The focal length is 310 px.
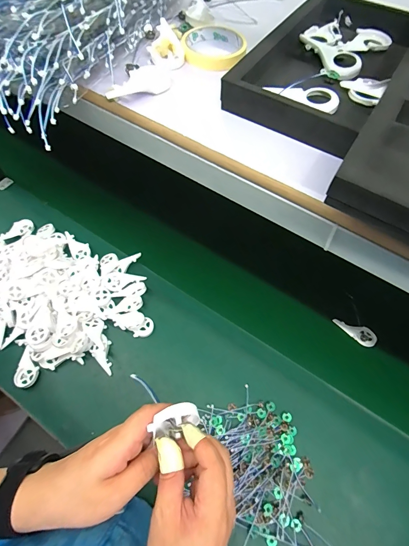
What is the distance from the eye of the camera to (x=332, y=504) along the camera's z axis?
554mm

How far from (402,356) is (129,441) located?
2.424ft

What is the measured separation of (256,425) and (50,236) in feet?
2.17

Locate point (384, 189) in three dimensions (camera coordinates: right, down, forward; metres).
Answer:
(0.132, -0.061, 0.221)

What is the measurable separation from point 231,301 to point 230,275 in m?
0.08

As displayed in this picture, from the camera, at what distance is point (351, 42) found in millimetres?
413

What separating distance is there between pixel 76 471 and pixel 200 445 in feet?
0.36

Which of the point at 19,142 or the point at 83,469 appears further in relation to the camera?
the point at 19,142

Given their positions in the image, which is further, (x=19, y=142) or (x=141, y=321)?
(x=19, y=142)

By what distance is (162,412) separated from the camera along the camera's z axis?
0.30 meters

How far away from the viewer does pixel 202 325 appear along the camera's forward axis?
0.71 meters

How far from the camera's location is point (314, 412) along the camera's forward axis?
2.007ft

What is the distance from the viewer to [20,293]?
2.318 feet

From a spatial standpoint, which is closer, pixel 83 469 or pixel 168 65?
pixel 83 469

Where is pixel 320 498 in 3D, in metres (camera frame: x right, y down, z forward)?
(0.210, 0.409, 0.557)

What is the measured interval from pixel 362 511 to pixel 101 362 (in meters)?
0.57

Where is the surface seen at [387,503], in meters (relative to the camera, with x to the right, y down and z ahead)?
(0.334, 0.420, 0.559)

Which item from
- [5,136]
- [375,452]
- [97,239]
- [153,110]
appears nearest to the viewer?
[153,110]

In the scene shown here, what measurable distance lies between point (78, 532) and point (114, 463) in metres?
0.12

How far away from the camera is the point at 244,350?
68.4 centimetres

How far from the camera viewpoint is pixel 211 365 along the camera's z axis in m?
0.68

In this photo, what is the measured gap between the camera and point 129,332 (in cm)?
69.8

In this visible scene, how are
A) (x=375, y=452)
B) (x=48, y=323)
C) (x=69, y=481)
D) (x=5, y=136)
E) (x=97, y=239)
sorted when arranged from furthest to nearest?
(x=5, y=136) > (x=97, y=239) > (x=48, y=323) > (x=375, y=452) > (x=69, y=481)
